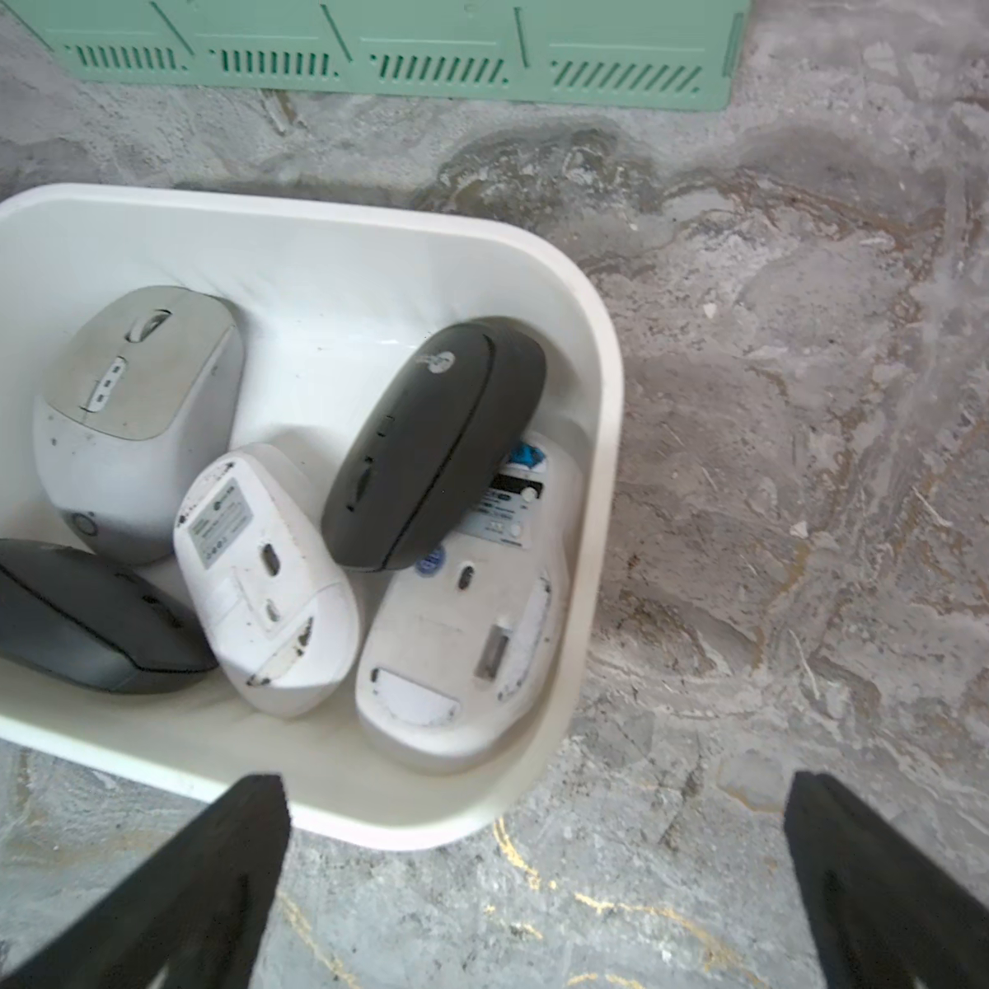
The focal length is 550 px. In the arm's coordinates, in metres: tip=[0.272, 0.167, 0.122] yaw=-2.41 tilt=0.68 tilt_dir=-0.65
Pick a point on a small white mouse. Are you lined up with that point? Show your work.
Small white mouse: pixel (265, 583)
Going straight down, the gripper lands at: (572, 741)
Error right in the picture ≈ -0.110 m
Error up in the picture ≈ 0.038 m
Picture right, in the arm's axes = (cos(yaw), sin(yaw)) = (cos(-2.41), sin(-2.41)) = (-0.744, -0.668)
Picture up, in the arm's axes = (-sin(yaw), cos(yaw)) = (0.668, -0.744)
Move = error right × picture right + error up × picture up = -0.110 × (-0.744, -0.668) + 0.038 × (0.668, -0.744) = (0.107, 0.045) m
Target = tip + move = (0.272, 0.167) + (0.107, 0.045) = (0.379, 0.212) m
Distance to move = √(0.107² + 0.045²) = 0.116 m
Lined up (within 0.02 m)? 0.116 ≥ 0.02, so no
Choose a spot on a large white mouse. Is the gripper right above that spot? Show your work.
Large white mouse: pixel (467, 632)
Going straight down, the gripper lands at: (572, 741)
Error right in the picture ≈ -0.036 m
Error up in the picture ≈ 0.024 m
Picture right, in the arm's axes = (cos(yaw), sin(yaw)) = (cos(-2.41), sin(-2.41)) = (-0.744, -0.668)
Picture up, in the arm's axes = (-sin(yaw), cos(yaw)) = (0.668, -0.744)
Move = error right × picture right + error up × picture up = -0.036 × (-0.744, -0.668) + 0.024 × (0.668, -0.744) = (0.043, 0.006) m
Target = tip + move = (0.272, 0.167) + (0.043, 0.006) = (0.315, 0.173) m
Distance to move = √(0.043² + 0.006²) = 0.043 m
Lined up (within 0.02 m)? 0.043 ≥ 0.02, so no
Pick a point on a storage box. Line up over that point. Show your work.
Storage box: pixel (554, 282)
Going straight down, the gripper lands at: (572, 741)
Error right in the picture ≈ -0.006 m
Error up in the picture ≈ 0.119 m
Picture right, in the arm's axes = (cos(yaw), sin(yaw)) = (cos(-2.41), sin(-2.41)) = (-0.744, -0.668)
Picture up, in the arm's axes = (-sin(yaw), cos(yaw)) = (0.668, -0.744)
Move = error right × picture right + error up × picture up = -0.006 × (-0.744, -0.668) + 0.119 × (0.668, -0.744) = (0.084, -0.085) m
Target = tip + move = (0.272, 0.167) + (0.084, -0.085) = (0.356, 0.082) m
Distance to move = √(0.084² + (-0.085)²) = 0.120 m
Lined up before moving (within 0.02 m)? 0.120 ≥ 0.02, so no
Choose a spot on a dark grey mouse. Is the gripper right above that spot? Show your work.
Dark grey mouse: pixel (438, 447)
Going straight down, the gripper lands at: (572, 741)
Error right in the picture ≈ -0.043 m
Error up in the picture ≈ 0.076 m
Picture right, in the arm's axes = (cos(yaw), sin(yaw)) = (cos(-2.41), sin(-2.41)) = (-0.744, -0.668)
Picture up, in the arm's axes = (-sin(yaw), cos(yaw)) = (0.668, -0.744)
Move = error right × picture right + error up × picture up = -0.043 × (-0.744, -0.668) + 0.076 × (0.668, -0.744) = (0.083, -0.028) m
Target = tip + move = (0.272, 0.167) + (0.083, -0.028) = (0.355, 0.139) m
Distance to move = √(0.083² + (-0.028)²) = 0.088 m
Lined up (within 0.02 m)? 0.088 ≥ 0.02, so no
